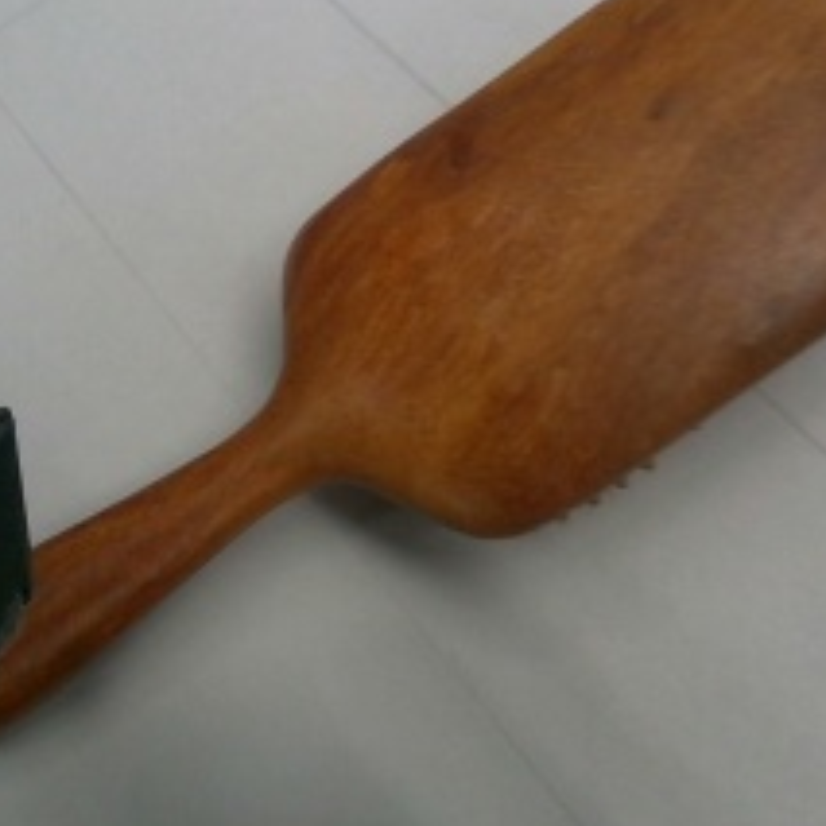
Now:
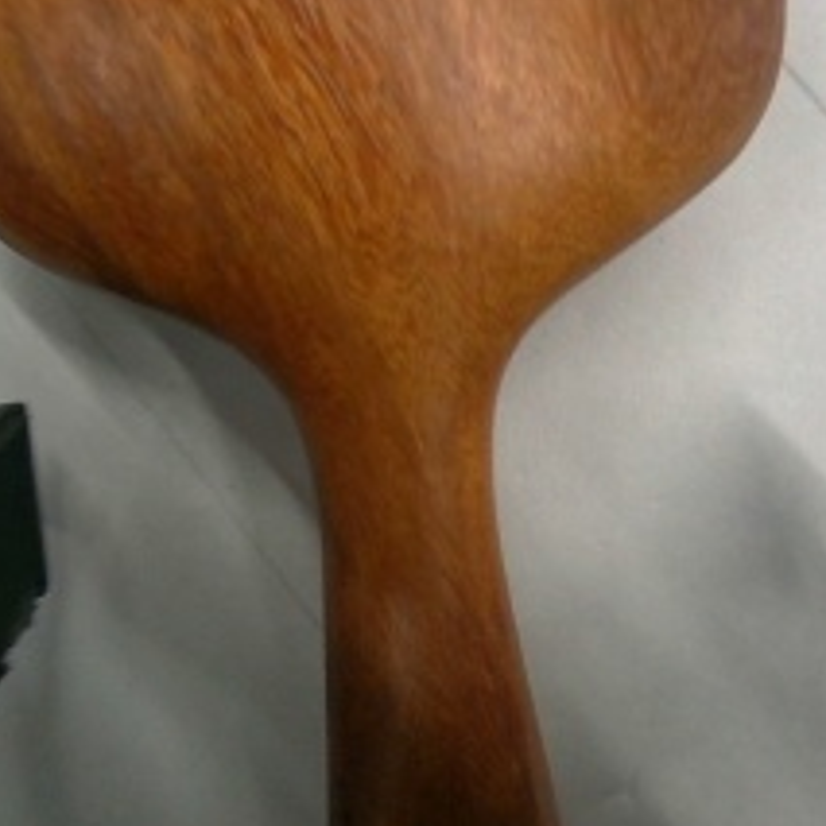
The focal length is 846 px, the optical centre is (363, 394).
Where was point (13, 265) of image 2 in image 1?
[319, 526]
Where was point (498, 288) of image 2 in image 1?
moved
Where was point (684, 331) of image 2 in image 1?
[724, 556]
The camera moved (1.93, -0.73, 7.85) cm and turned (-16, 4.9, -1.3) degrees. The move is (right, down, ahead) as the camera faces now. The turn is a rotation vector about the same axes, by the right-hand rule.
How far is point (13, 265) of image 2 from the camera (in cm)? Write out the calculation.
Match in image 1: (319, 526)
Lens distortion: small
Without the rotation = (319, 526) rotated by (16, -4.9, 1.3) degrees = (246, 286)
Parallax in x = 246 - 13 = 233 px
Pixels from centre = 246 - 363 = -117 px
Depth = (focal length · move right - pixels from centre · move ahead) / parallax = (846 · 1.93 - (-117) · 7.85) / 233 = (1632.78 - (-918.45)) / 233 = 2551.23 / 233 = 10.9 cm
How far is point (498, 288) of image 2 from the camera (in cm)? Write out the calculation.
Match in image 1: it moved, so can't triangulate
Depth by eye ≈ 7.6 cm
